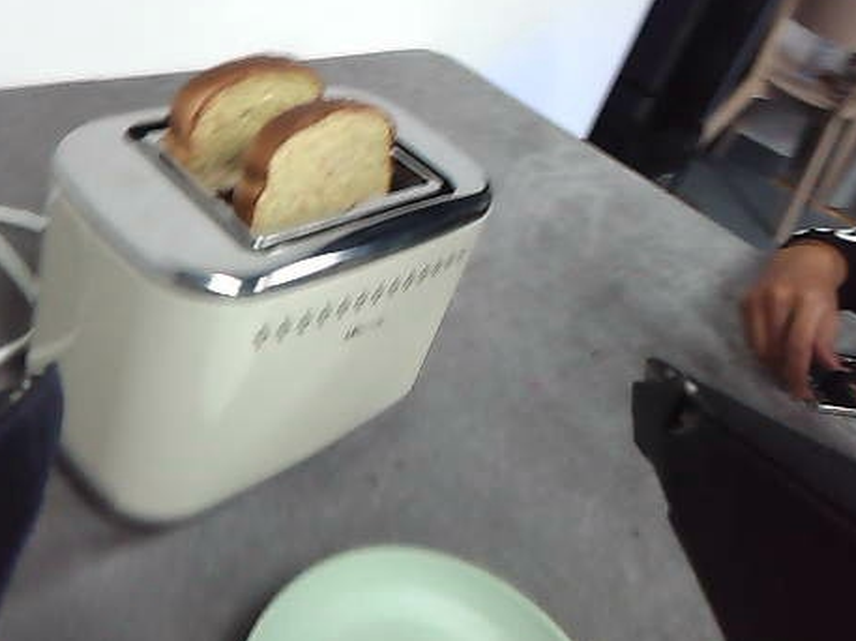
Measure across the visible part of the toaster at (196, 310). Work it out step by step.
Actual size ≈ 25.1 cm
Endpoints: (34, 329), (458, 280)
Size in the image = √((458 − 34)² + (329 − 280)²) = 427 px
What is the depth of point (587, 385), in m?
0.69
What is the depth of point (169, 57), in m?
0.97
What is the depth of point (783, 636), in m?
0.10
